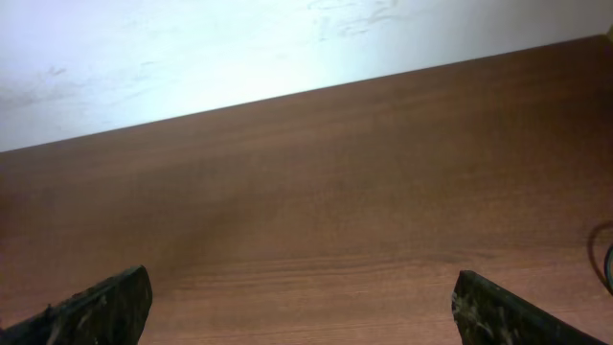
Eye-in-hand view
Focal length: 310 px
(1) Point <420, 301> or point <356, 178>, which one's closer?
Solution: point <420, 301>
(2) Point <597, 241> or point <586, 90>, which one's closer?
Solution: point <597, 241>
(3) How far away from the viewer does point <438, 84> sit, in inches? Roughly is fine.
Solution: 25 in
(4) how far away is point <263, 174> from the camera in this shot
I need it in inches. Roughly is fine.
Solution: 23 in
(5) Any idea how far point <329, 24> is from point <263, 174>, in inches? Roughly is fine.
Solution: 12 in
